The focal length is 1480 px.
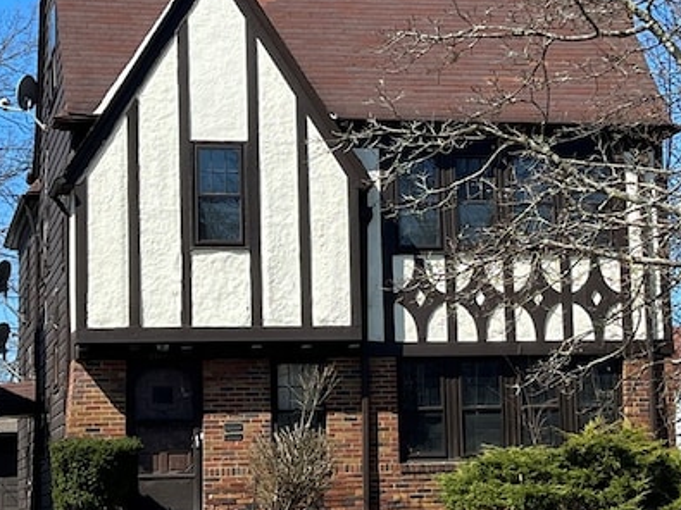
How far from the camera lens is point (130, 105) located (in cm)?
1903

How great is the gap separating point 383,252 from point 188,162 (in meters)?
3.00

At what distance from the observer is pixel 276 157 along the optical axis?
1937 centimetres

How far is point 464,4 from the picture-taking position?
74.9ft

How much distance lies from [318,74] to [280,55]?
162 cm

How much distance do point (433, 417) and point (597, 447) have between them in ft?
9.62

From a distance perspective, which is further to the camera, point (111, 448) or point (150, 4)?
point (150, 4)

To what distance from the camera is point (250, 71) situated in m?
19.4

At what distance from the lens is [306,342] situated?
63.0 ft

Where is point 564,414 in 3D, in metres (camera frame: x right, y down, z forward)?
(3.15, 2.24, 20.84)

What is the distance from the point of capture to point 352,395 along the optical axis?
784 inches

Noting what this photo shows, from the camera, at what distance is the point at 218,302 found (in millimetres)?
19012

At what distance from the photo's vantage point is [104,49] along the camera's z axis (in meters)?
20.7

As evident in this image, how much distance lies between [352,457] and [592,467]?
3.36m

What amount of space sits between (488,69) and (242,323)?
18.3 feet

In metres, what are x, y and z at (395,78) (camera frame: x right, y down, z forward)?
(0.79, -2.53, 21.11)

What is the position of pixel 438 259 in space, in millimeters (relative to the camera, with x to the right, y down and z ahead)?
(1346, 59, 20286)

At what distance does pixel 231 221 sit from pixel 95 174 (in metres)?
1.84

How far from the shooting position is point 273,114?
19.4 m
